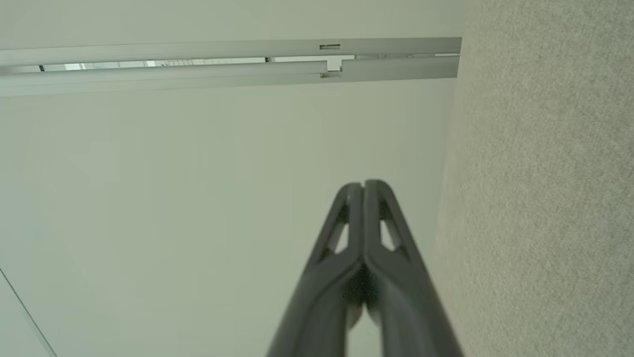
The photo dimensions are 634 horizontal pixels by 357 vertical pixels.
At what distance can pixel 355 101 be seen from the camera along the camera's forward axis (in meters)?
0.801

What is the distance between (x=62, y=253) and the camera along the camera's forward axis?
987 millimetres

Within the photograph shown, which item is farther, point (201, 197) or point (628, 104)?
point (201, 197)

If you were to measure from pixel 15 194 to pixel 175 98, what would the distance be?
0.393 meters

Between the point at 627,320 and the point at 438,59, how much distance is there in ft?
2.107

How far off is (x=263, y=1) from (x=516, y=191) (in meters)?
0.566

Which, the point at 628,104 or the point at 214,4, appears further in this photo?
the point at 214,4

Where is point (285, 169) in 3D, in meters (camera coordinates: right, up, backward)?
(-0.062, 0.017, -0.883)

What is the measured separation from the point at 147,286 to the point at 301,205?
42.2 centimetres

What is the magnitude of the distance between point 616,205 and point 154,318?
111.9 cm

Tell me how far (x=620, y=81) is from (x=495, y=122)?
13.8 centimetres

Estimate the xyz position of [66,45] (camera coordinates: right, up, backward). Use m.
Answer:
(-0.418, 0.222, -0.753)

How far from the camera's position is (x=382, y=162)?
87.8 cm

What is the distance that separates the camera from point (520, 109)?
0.275m

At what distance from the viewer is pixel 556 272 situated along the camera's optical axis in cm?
23.8

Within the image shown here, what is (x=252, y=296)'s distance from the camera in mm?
1088

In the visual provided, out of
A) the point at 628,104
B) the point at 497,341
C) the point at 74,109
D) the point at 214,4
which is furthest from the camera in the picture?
the point at 74,109

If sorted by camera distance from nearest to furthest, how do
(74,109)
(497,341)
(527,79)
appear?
(527,79)
(497,341)
(74,109)

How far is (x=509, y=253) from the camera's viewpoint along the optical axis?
29.8 centimetres

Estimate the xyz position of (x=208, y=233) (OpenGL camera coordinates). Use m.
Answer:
(-0.230, -0.117, -0.972)

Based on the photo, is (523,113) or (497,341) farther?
(497,341)

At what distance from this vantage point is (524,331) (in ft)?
0.912

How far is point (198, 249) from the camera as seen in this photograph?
0.998m
